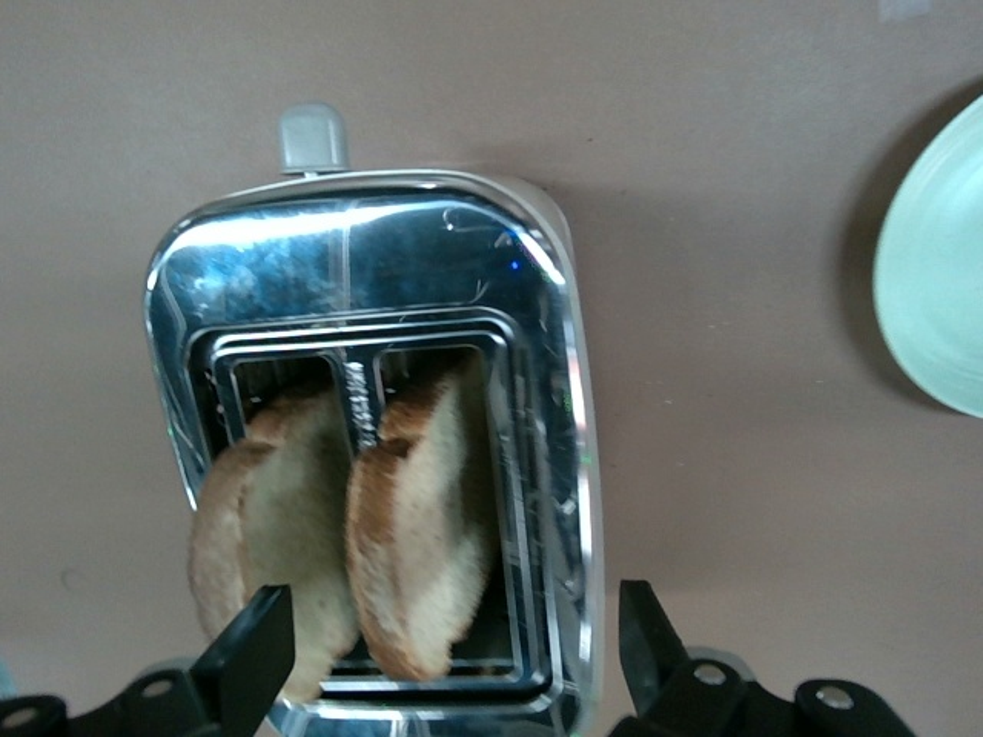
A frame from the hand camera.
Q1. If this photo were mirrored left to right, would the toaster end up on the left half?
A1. no

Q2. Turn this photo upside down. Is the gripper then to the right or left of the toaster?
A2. left

